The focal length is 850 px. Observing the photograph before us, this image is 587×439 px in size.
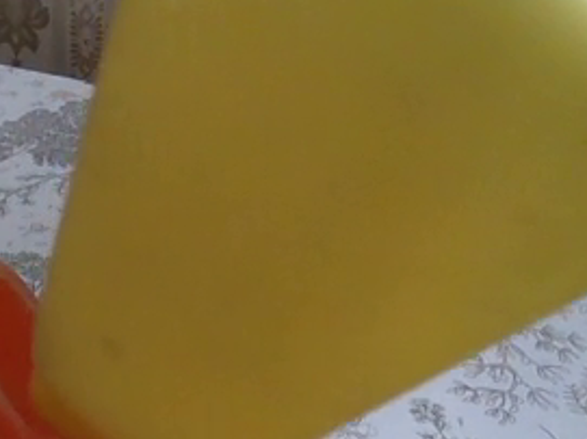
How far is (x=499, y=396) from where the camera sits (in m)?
0.429

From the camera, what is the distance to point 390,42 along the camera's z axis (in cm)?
3.9

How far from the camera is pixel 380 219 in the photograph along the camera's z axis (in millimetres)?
41

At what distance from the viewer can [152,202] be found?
1.67 inches

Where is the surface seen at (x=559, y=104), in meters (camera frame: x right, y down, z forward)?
(0.011, -0.005, 0.039)

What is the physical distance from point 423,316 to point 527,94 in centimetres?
1.1

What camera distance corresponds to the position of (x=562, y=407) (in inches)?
16.87

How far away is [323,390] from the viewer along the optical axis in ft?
0.148

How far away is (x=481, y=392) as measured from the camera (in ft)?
1.406

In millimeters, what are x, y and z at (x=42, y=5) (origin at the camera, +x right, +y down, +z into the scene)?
(-224, -190, 756)

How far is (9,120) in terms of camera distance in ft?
2.037

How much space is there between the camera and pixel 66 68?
0.778 m

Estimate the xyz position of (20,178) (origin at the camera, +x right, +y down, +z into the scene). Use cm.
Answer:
(-18.0, -2.8, 54.8)

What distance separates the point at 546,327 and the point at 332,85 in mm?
474

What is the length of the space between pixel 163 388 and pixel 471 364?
0.417 m

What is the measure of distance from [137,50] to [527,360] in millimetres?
445
